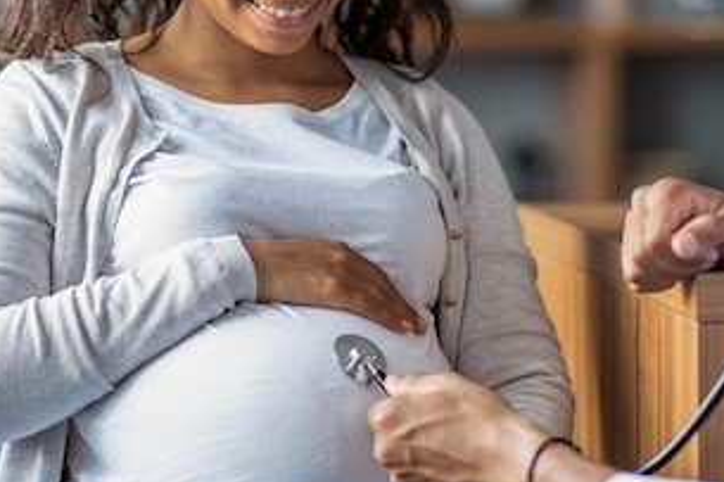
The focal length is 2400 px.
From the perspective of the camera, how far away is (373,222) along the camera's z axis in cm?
211

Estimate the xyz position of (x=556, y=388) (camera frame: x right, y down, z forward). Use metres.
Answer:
(0.17, 0.13, 2.08)

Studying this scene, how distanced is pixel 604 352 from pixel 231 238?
0.41 meters

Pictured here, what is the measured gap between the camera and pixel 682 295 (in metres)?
1.90

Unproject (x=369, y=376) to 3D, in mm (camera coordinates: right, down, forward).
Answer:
(6, 112, 1996)

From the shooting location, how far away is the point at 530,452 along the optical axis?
63.3 inches

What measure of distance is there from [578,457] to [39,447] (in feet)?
1.96

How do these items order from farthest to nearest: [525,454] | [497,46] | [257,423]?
[497,46], [257,423], [525,454]

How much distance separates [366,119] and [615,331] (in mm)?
299

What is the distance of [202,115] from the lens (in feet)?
7.06

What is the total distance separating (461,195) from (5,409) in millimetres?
478

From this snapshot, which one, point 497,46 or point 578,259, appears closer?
point 578,259

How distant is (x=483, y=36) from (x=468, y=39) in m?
0.03

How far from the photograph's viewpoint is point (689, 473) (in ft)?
6.31

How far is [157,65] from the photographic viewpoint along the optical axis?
220 cm

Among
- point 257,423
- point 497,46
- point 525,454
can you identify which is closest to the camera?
point 525,454

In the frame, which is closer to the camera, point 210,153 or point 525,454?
point 525,454

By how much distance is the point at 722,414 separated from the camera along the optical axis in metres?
1.90

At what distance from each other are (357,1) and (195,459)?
0.57 meters

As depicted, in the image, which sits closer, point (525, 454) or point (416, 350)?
point (525, 454)

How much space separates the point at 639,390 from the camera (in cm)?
207

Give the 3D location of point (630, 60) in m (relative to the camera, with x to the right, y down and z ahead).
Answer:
(0.63, -0.42, 5.62)

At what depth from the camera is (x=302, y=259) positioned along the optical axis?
2031 millimetres
